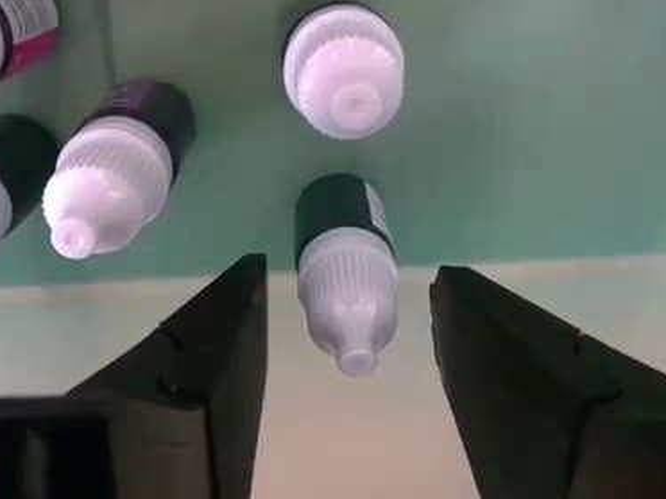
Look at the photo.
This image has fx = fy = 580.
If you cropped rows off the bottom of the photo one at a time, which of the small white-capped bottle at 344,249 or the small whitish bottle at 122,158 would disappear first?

The small white-capped bottle

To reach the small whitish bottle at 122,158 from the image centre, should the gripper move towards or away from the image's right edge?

Away from

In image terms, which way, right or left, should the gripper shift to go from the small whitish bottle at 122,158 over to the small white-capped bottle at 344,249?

Right

